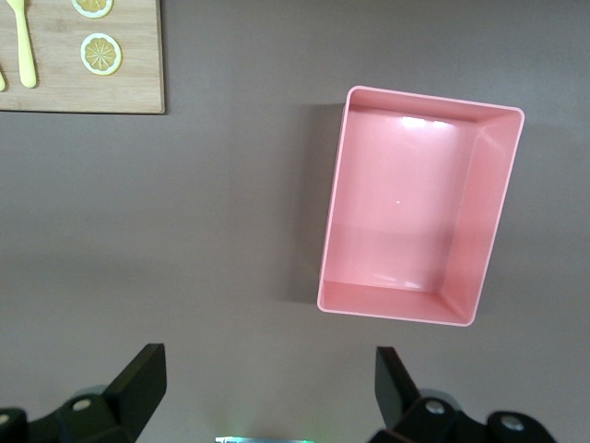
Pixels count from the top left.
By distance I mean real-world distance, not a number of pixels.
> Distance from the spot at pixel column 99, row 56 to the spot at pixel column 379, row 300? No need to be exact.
57 centimeters
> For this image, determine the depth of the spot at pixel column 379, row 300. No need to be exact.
58 centimeters
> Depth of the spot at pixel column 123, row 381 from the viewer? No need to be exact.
12 centimeters
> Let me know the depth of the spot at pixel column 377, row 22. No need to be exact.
53 centimeters
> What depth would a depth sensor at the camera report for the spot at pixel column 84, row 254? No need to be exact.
61 centimeters
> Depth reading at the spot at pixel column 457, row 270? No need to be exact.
58 centimeters
